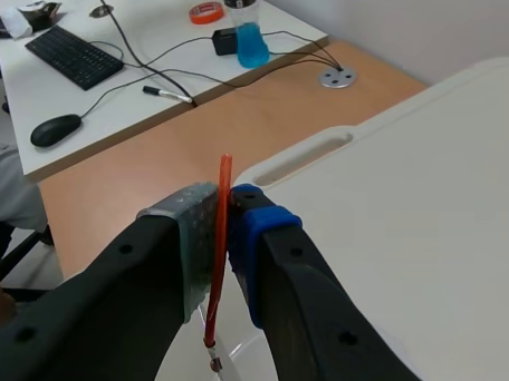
- From the camera's view, is the claim 'the handle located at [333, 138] is not left of the blue solution' mistaken?
- no
- Is the handle closer to the image's left edge than to its right edge?
- no
- With equal real widths, which would appear wider in the image: the handle or the blue solution?
- the handle
- If a lamp at the camera lit two equally pale objects, which would get more light, the handle or the blue solution?
- the handle
- Say the keyboard located at [83, 62] is blown rightward. Does it drift toward the edge or the middle of the image?
- the middle
- If this image loads line by line from the top down, which of the handle or the blue solution appears on screen first?
- the blue solution
